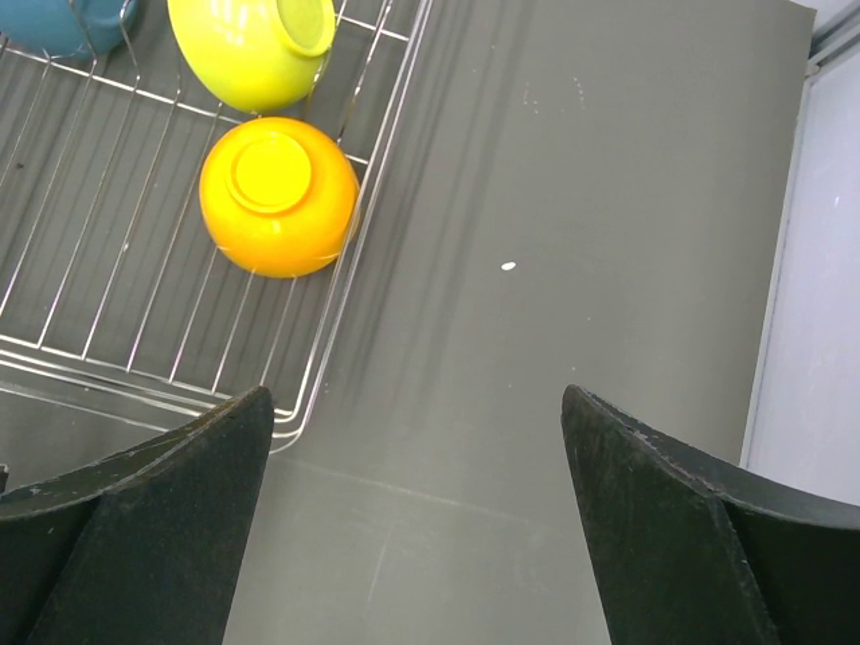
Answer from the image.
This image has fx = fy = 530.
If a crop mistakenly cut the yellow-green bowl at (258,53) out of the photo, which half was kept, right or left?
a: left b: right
b

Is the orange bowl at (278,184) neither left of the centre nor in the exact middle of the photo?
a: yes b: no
b

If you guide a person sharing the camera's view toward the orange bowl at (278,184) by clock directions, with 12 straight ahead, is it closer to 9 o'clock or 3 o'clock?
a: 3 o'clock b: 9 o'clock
b

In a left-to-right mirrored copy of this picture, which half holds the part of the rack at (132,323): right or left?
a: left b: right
b

